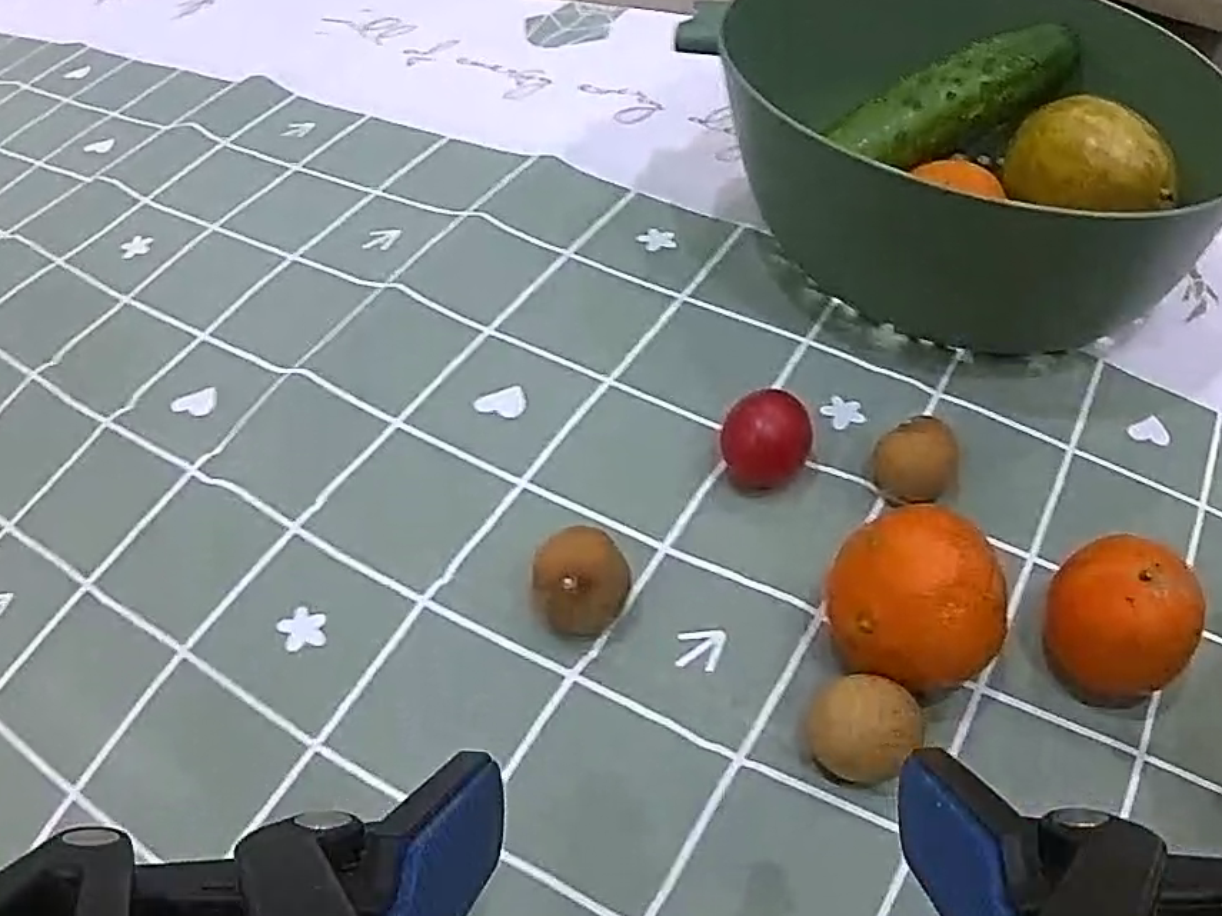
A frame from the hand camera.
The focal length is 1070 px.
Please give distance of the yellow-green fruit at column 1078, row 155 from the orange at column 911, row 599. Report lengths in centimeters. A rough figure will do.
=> about 20 centimeters
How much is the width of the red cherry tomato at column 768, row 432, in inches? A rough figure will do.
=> about 1 inch
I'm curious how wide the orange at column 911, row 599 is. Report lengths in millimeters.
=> about 44 millimeters
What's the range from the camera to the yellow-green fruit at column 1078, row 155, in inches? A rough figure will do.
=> about 14 inches
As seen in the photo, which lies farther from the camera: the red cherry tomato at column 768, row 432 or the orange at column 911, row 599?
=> the red cherry tomato
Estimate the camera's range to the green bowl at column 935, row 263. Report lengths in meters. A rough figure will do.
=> about 0.30 meters
